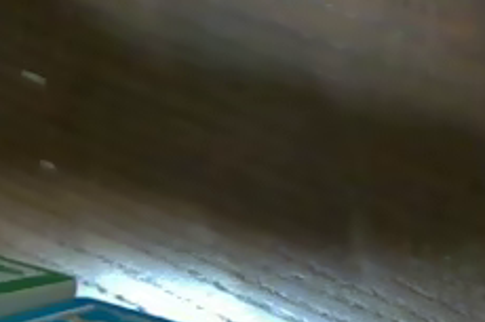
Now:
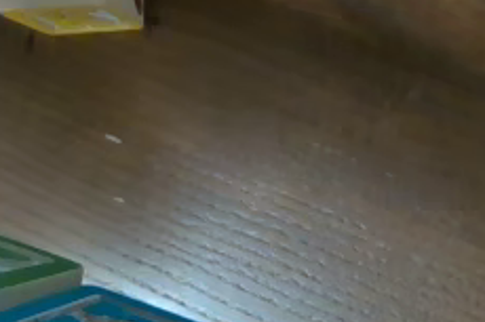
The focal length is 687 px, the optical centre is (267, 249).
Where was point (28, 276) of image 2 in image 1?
on the gripper
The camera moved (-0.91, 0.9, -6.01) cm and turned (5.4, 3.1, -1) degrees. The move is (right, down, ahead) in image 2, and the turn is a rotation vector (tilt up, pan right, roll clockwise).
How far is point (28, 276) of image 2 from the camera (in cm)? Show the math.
Match in image 1: it moves with the camera, so can't triangulate
Depth ≈ 9.9 cm
